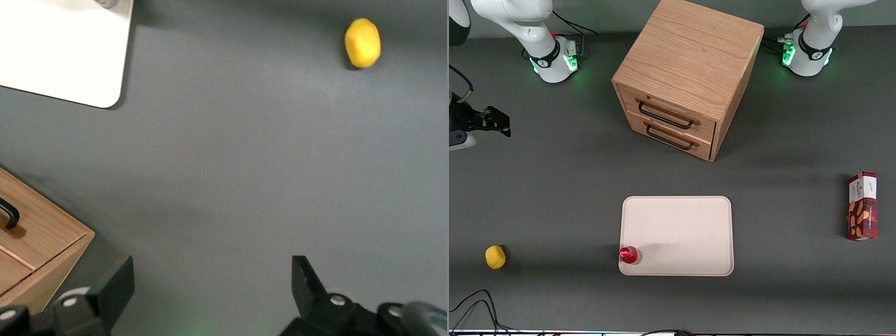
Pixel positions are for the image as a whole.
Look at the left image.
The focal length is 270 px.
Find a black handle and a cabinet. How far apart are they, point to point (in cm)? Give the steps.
Black handle: at (13, 215), depth ≈ 44.2 cm
Cabinet: at (34, 244), depth ≈ 45.9 cm
Offset in the image plane ≈ 5.8 cm
Depth offset = 45.9 − 44.2 = 1.7 cm
Straight-line distance = √(offset in the image plane² + depth offset²) = √(5.8² + 1.7²) = 6.0 cm
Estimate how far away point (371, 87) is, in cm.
52.1
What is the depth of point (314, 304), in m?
0.10
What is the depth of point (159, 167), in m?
0.56
